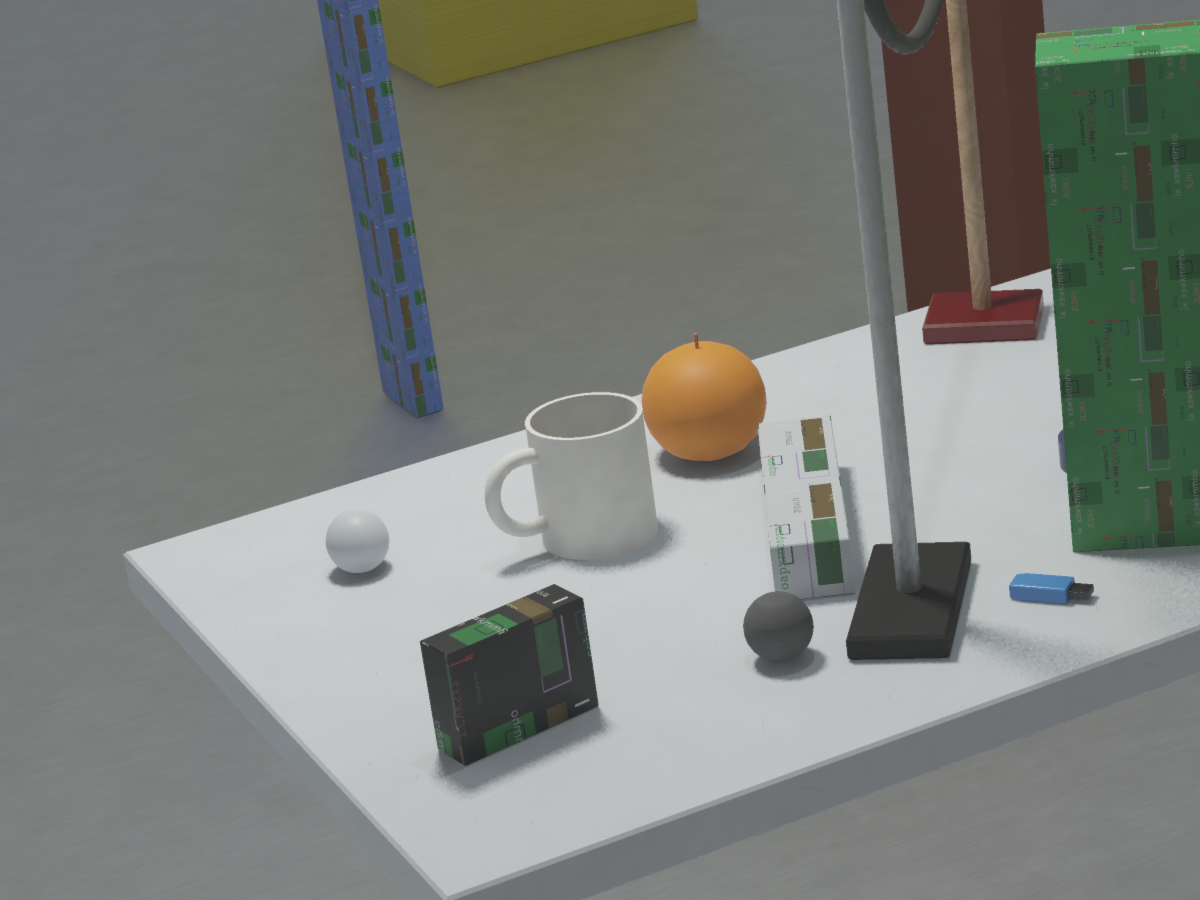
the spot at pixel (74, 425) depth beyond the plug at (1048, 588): 211 cm
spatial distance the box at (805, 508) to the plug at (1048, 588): 16 cm
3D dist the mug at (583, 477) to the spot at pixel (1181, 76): 44 cm
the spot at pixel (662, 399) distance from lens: 204 cm
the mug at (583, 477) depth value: 194 cm
